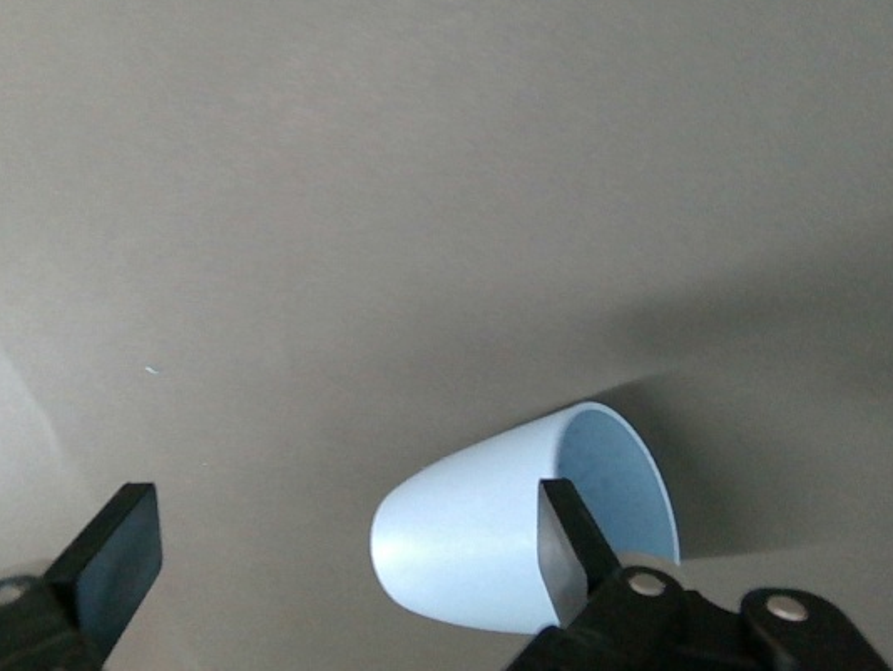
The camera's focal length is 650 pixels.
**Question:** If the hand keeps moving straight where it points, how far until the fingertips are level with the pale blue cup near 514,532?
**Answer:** 0.04 meters

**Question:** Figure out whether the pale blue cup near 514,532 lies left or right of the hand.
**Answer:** right

